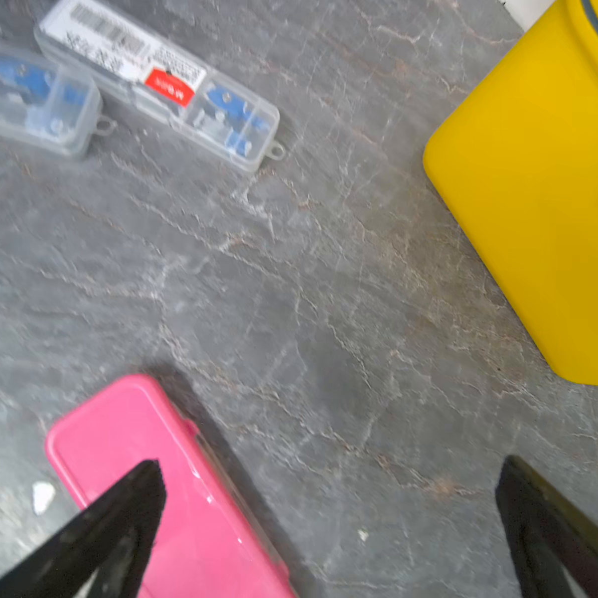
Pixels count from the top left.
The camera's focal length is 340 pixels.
What is the projected distance from the fingertips to the pink case at (215,557) along the approach direction? Tell me briefly. Answer: 2.7 cm from the fingertips.
Left/right offset of the pink case at (215,557) with respect to the end effector? Tell me briefly. Answer: Roughly 5.2 cm to the left.
In the wrist image, what vertical offset does the pink case at (215,557) have from the end effector's pointing axis? Tell me briefly. Answer: The pink case at (215,557) is 8.8 cm down.
